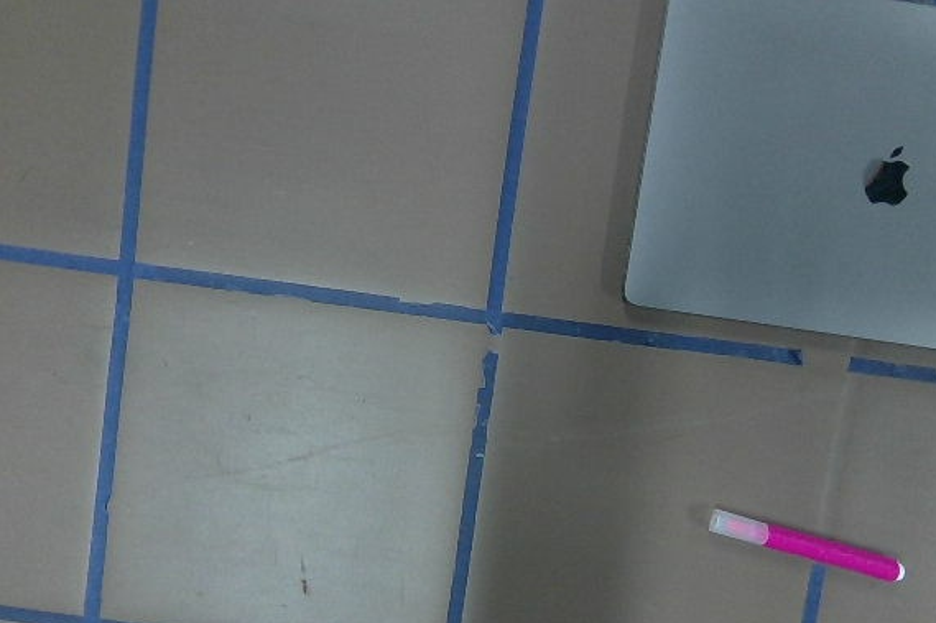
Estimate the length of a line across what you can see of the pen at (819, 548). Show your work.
Real size ≈ 13.3 cm
Edges: (711, 519), (903, 572)
Size in the image = sqrt((903 - 711)^2 + (572 - 519)^2) = 199 px
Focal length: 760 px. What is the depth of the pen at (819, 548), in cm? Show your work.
Depth = focal length * real size / size in the image = 760 * 13.3 / 199 = 50.8 cm
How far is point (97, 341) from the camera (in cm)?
49.5
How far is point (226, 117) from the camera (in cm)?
48.4
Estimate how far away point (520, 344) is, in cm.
49.9
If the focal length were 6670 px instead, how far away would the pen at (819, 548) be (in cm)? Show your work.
Depth = focal length * real size / size in the image = 6670 * 13.3 / 199 = 445.8 cm
